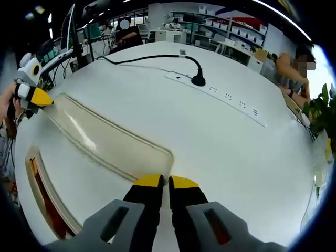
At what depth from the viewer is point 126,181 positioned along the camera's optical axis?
115mm

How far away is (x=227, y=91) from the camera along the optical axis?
251 millimetres

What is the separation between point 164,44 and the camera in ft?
2.021

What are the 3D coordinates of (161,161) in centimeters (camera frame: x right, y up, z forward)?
(-0.7, -4.6, 13.4)

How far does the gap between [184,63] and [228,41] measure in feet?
8.507

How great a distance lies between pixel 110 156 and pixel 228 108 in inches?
9.19

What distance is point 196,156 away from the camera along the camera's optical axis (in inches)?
5.54

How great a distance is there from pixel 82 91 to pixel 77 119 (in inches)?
4.36

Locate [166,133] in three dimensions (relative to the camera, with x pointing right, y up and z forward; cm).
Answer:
(0.0, -1.2, 16.1)

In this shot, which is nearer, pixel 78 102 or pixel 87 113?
pixel 87 113

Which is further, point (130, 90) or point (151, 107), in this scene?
point (130, 90)

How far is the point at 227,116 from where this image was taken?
194 millimetres

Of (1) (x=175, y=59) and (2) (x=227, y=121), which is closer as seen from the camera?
(2) (x=227, y=121)

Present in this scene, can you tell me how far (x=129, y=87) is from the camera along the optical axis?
235mm

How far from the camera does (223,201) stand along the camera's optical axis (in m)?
0.101

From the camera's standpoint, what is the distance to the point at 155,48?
510 mm

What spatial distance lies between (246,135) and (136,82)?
269mm
